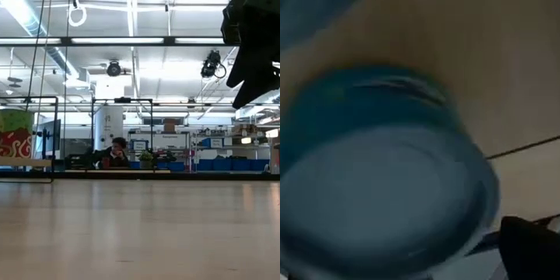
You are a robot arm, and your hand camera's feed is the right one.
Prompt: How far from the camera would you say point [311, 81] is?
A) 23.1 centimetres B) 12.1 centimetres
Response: B) 12.1 centimetres

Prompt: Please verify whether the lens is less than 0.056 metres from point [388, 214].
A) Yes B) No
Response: B) No

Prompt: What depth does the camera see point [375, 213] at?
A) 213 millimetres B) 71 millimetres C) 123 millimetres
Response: C) 123 millimetres

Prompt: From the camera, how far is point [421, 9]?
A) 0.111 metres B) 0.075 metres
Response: A) 0.111 metres

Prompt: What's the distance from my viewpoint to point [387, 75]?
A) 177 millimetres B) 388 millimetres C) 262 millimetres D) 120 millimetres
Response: D) 120 millimetres

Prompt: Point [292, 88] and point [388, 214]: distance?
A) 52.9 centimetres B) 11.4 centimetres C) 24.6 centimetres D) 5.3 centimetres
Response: D) 5.3 centimetres

